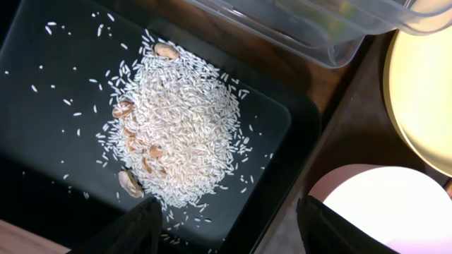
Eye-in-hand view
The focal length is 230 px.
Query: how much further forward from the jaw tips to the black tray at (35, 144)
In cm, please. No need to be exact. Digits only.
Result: 10
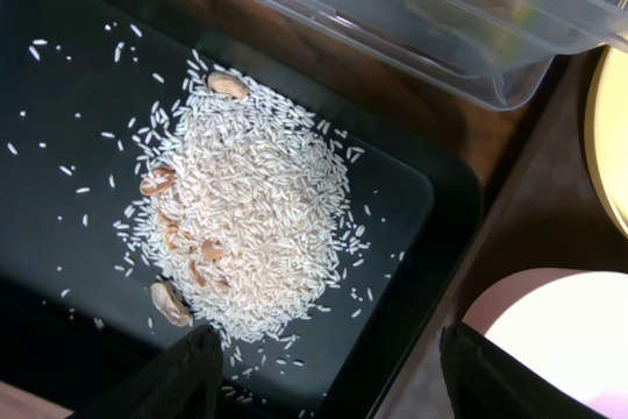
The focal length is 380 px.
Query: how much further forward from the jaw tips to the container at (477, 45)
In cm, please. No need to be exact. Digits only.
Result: 13
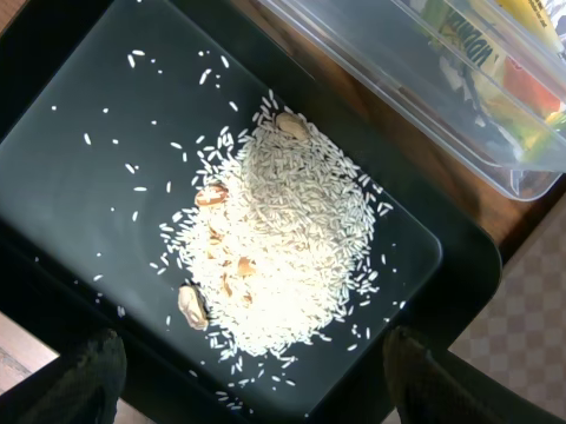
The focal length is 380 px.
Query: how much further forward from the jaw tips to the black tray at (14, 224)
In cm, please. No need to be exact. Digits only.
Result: 12
